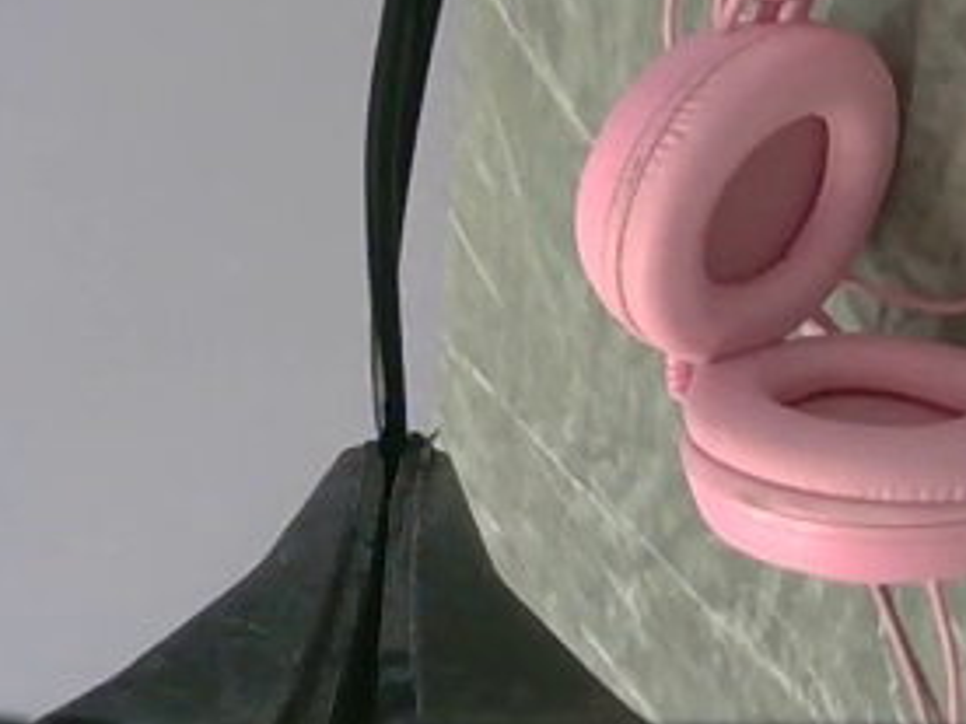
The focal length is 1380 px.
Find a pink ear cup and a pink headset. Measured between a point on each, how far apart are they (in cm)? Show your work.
Pink ear cup: pixel (740, 166), depth ≈ 39.0 cm
Pink headset: pixel (880, 463), depth ≈ 34.5 cm
Gap in the image plane ≈ 8.3 cm
Depth gap = 39.0 - 34.5 = 4.5 cm
Total distance = √(gap in the image plane² + depth gap²) = √(8.3² + 4.5²) = 9.4 cm
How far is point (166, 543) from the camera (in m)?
0.81
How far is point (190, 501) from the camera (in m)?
0.80
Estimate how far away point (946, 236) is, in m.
0.41
